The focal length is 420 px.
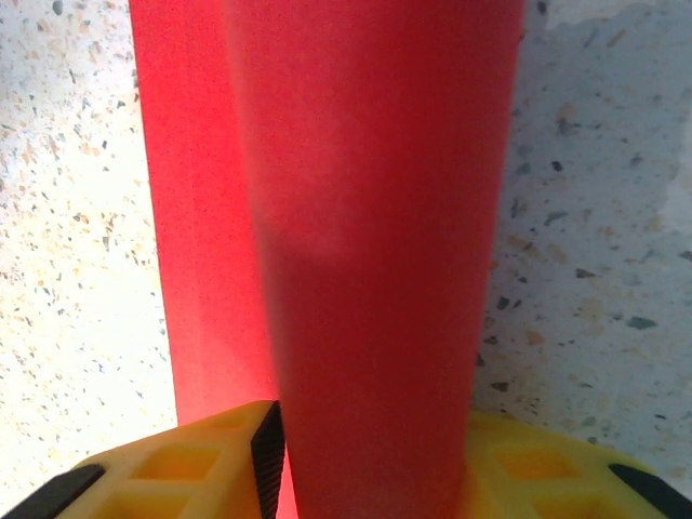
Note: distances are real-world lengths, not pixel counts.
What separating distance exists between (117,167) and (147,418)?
80 mm

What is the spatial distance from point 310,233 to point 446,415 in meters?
0.035

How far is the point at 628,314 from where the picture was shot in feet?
0.224

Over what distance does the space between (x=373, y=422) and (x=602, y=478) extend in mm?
33

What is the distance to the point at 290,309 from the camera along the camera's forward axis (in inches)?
2.62

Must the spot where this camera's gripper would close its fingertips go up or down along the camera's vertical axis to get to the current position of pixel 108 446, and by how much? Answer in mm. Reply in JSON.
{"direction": "down", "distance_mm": 31}

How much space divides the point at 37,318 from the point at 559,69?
0.554ft

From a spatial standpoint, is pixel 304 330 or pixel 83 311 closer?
pixel 304 330

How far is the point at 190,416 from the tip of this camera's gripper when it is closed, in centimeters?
5.7

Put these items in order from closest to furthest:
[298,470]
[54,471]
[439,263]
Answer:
1. [439,263]
2. [298,470]
3. [54,471]

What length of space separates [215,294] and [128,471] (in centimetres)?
4.8

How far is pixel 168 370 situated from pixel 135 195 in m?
0.051

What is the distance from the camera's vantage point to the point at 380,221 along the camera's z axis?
0.184 ft

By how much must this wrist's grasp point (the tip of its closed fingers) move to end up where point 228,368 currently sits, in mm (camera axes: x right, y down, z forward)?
(-32, -8, 17)

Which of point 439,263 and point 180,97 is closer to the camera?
point 439,263

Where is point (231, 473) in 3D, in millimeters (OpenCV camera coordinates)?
(-17, 30, 61)

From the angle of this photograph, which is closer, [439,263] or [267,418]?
[439,263]

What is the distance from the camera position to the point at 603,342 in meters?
0.071

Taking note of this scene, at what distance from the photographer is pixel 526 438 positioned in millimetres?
70

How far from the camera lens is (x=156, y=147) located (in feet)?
0.321

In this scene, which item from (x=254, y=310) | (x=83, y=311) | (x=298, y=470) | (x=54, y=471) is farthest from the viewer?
(x=54, y=471)

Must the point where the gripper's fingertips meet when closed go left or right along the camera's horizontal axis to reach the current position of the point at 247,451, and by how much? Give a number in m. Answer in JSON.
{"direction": "left", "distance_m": 0.018}

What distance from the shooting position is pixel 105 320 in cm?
12.9

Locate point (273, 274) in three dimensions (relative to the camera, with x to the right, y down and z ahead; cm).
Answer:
(-1.2, 0.2, 6.8)

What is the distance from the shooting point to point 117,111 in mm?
100

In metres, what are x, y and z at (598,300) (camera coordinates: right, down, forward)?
(0.042, 0.006, 0.070)

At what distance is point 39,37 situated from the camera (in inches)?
4.07
